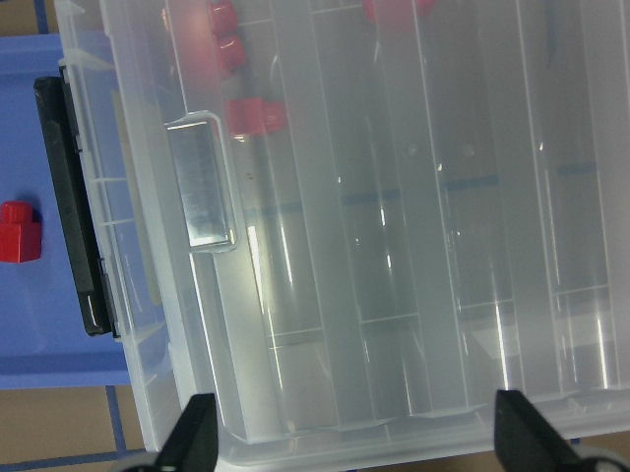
[request] need to line the fingers up with the blue tray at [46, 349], which way, left or right?
[reply] left
[request] How far does the arm still need to advance before the fingertips are even with the blue tray?
[reply] 29.7 cm
